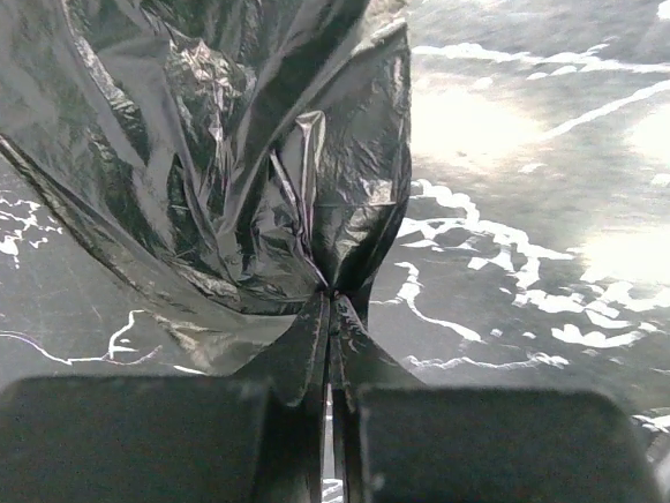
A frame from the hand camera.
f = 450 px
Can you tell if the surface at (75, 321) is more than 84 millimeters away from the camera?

yes

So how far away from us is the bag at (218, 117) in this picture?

118 millimeters

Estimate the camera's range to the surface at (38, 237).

140 millimeters

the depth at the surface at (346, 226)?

132 millimeters

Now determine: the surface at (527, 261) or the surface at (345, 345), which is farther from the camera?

the surface at (527, 261)

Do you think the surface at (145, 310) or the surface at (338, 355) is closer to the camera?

the surface at (338, 355)

